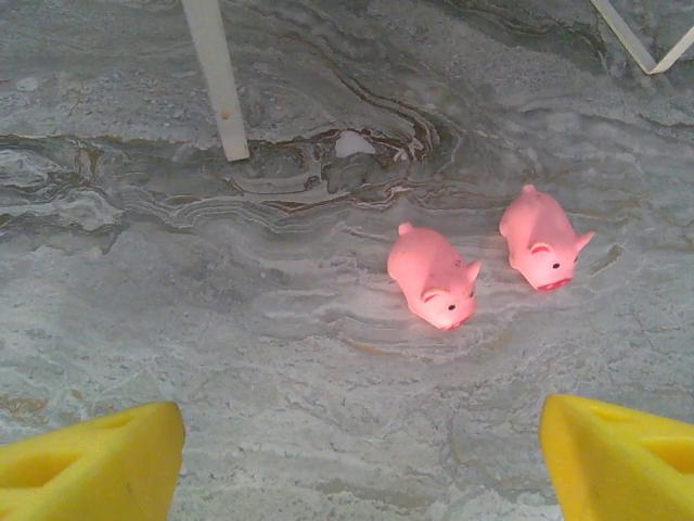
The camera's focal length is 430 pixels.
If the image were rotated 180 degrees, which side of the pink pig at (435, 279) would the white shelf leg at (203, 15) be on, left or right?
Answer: right
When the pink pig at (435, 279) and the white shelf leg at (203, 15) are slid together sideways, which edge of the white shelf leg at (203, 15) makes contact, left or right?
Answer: right
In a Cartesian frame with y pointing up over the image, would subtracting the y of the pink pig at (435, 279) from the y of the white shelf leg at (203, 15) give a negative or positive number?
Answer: positive
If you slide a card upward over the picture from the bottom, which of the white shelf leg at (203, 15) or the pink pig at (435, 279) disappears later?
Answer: the white shelf leg
